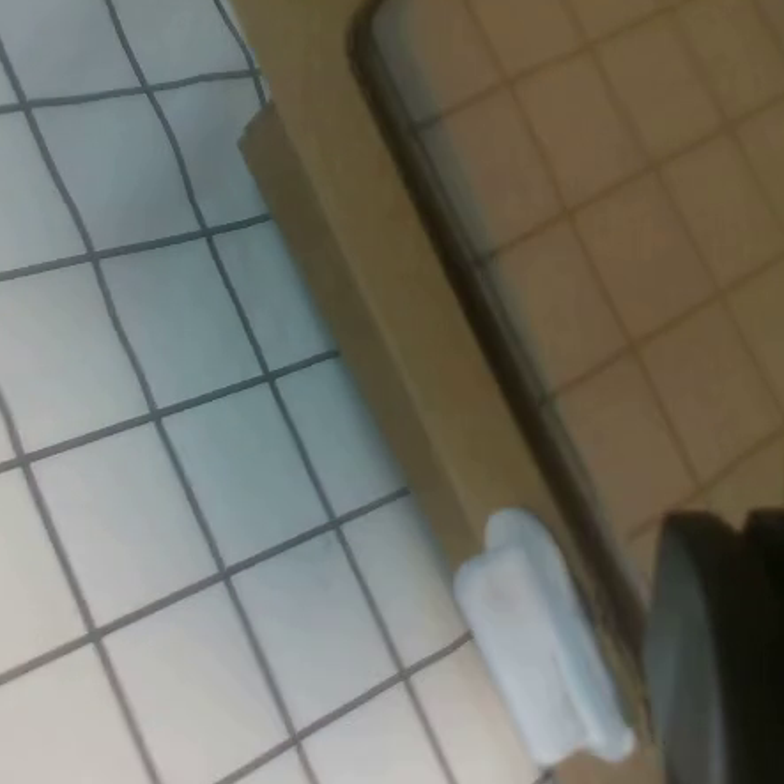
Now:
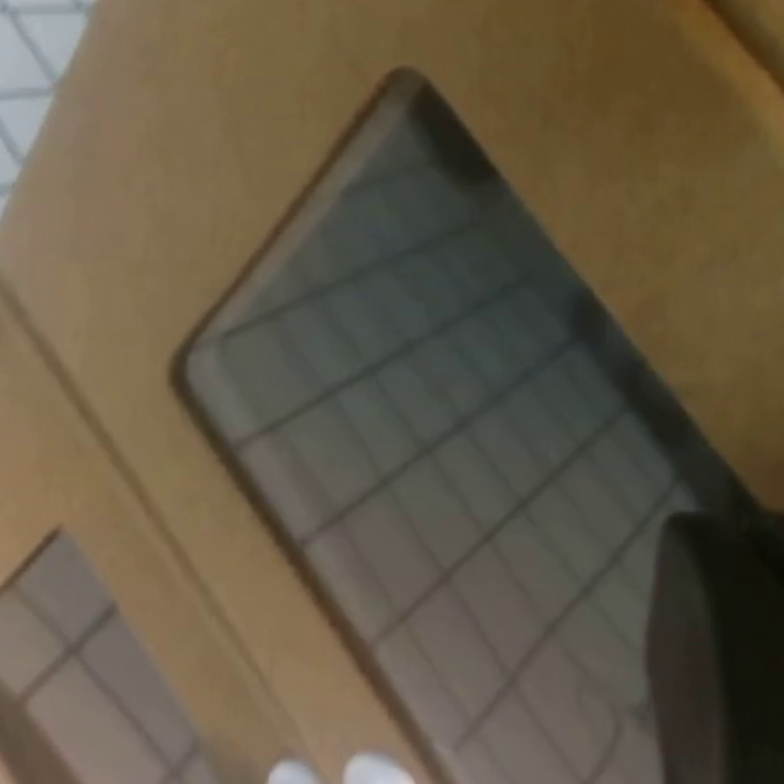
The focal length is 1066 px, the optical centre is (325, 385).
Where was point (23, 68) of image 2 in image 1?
out of view
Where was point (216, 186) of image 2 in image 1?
out of view
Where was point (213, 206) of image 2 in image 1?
out of view
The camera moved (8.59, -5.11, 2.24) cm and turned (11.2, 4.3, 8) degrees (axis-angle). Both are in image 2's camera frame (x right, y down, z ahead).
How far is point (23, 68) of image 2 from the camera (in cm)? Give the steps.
In image 1: out of view, so can't triangulate
Estimated depth ≈ 50.3 cm
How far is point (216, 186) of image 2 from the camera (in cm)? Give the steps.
In image 1: out of view, so can't triangulate
Estimated depth ≈ 16.3 cm
